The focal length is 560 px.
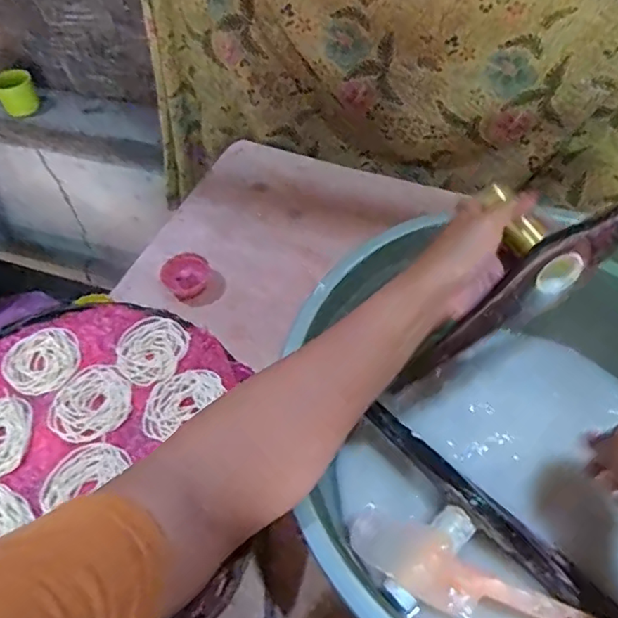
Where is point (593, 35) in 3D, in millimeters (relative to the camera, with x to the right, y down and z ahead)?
(345, -332, 640)

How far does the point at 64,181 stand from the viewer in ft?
4.193

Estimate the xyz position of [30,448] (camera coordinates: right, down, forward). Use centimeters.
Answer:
(-25.4, 12.5, 53.5)

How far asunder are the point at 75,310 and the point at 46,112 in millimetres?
774

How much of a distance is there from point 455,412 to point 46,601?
1.422 feet

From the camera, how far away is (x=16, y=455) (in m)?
0.536

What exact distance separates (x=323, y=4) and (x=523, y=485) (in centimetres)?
64.1

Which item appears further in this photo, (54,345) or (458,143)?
(458,143)

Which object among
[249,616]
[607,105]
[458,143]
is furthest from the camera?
[458,143]

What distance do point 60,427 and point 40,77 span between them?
96.3 centimetres

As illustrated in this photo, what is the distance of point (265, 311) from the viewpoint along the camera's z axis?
2.323 ft

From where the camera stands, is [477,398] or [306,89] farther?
[306,89]

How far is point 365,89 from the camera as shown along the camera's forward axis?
32.21 inches

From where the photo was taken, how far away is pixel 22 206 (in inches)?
53.95

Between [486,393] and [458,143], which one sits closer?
[486,393]

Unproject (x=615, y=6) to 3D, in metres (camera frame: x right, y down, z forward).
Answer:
(0.353, -0.349, 0.605)

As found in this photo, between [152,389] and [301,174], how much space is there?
1.407 ft

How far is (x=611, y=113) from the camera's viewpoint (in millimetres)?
733

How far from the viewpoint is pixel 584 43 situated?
651mm

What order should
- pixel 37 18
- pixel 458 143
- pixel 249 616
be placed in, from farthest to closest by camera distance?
pixel 37 18 > pixel 458 143 > pixel 249 616

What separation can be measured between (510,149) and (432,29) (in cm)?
21.2

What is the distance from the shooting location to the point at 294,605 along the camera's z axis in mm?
520

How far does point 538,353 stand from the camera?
628 millimetres
